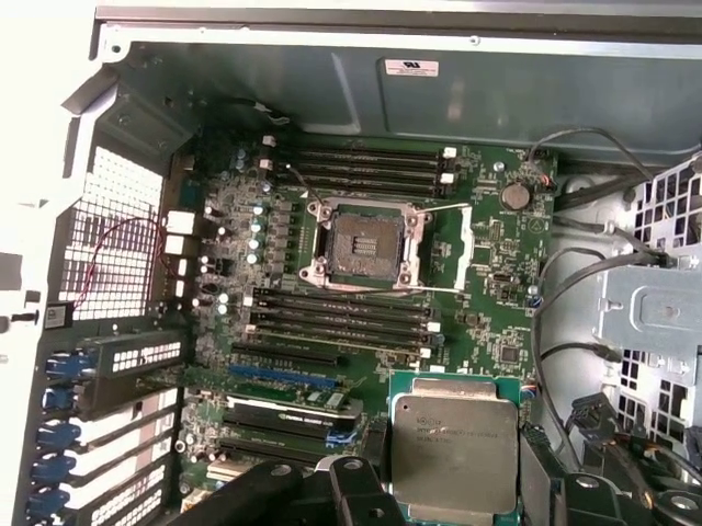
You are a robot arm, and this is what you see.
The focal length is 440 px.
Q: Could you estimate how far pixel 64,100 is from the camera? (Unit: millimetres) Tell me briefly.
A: Roughly 245 millimeters from the viewpoint.
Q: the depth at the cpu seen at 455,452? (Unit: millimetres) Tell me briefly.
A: Somewhere near 142 millimeters.
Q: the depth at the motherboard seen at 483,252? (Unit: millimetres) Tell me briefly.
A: Somewhere near 352 millimeters.
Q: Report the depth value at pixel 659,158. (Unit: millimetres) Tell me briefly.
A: Estimated at 333 millimeters.
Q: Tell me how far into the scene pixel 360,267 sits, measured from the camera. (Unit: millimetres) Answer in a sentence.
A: It's roughly 362 millimeters from the lens.
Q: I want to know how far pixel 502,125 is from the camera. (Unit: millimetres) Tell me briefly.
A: 318 millimeters.
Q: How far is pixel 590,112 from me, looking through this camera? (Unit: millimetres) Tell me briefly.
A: Looks like 281 millimeters.
